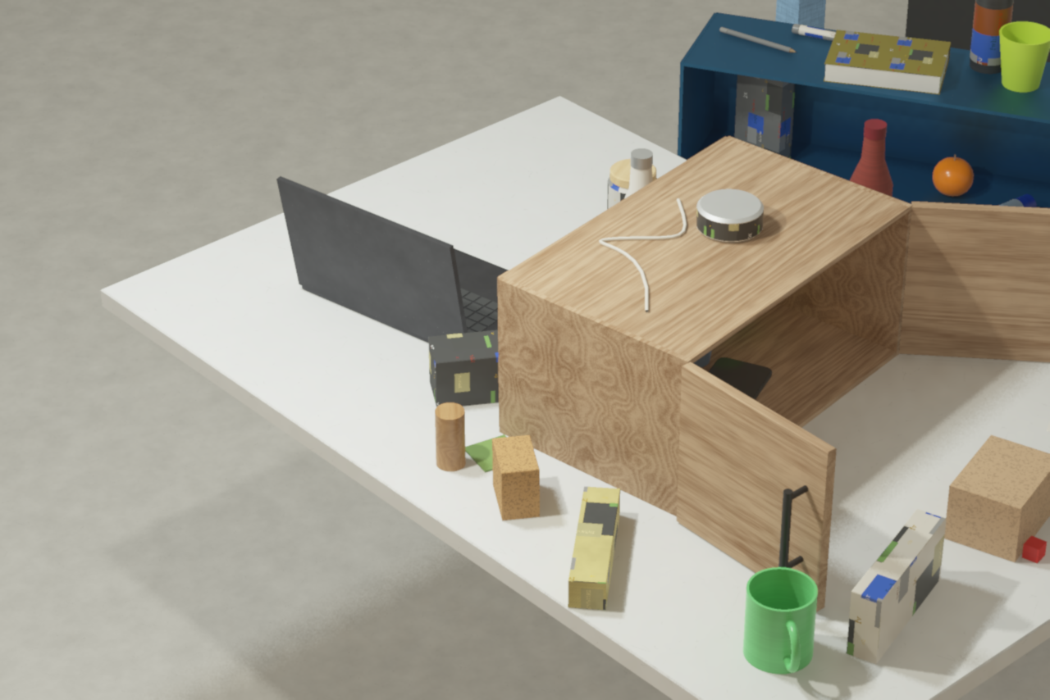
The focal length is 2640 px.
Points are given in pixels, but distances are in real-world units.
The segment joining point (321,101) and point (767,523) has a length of 3.15m.
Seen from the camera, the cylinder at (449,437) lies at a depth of 3.30m.
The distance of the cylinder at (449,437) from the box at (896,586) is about 0.62m.
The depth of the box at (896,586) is 2.99m.
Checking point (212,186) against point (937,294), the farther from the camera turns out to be point (212,186).
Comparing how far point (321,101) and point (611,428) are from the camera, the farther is point (321,101).
